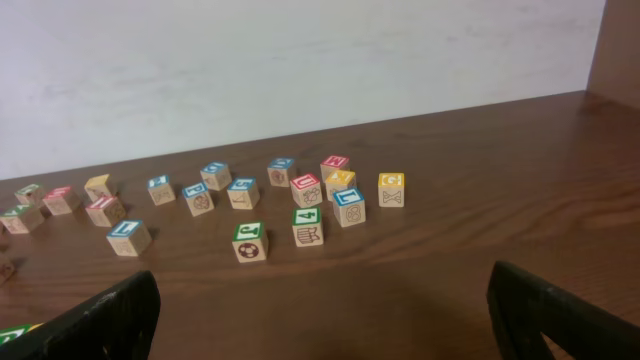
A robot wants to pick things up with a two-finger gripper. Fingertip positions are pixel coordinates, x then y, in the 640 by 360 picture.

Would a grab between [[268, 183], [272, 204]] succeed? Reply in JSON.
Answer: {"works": false, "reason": "misses"}

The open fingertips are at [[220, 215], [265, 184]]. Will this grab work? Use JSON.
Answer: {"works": true}

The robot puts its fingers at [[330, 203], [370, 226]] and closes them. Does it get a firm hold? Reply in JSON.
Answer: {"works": true}

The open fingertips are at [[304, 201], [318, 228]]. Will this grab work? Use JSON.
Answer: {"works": false, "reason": "misses"}

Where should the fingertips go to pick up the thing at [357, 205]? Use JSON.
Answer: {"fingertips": [[327, 219], [370, 208]]}

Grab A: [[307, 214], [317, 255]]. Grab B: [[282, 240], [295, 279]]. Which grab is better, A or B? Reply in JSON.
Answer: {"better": "A", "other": "slips"}

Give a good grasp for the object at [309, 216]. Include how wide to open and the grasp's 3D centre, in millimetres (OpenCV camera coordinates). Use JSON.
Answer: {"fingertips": [[286, 235], [333, 230]], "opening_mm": 52, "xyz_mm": [-8, 61, 362]}

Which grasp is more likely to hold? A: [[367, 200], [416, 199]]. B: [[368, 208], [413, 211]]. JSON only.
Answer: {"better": "A", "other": "misses"}

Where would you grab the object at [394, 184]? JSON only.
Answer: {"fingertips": [[370, 196], [413, 197]]}

